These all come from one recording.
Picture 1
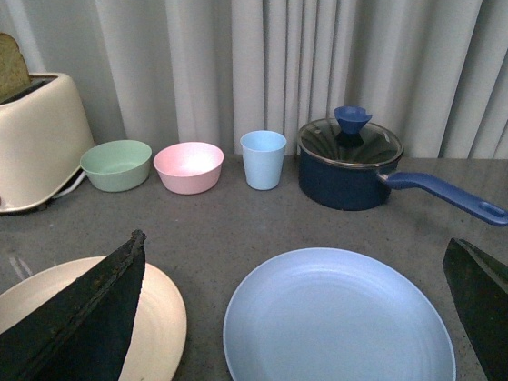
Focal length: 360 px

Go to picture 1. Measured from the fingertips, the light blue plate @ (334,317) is 33.7 centimeters away.
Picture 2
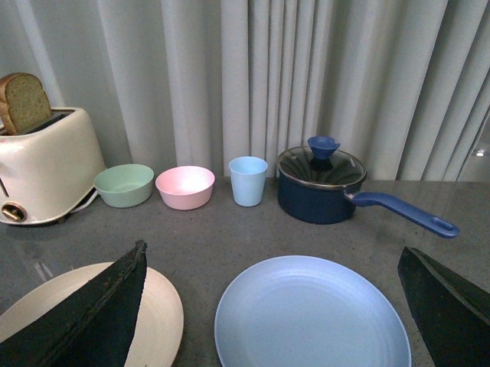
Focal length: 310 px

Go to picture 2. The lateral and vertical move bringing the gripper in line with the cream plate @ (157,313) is 11.9 centimeters left and 25.8 centimeters down.
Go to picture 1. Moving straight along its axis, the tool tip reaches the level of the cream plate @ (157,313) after 17.8 centimeters.
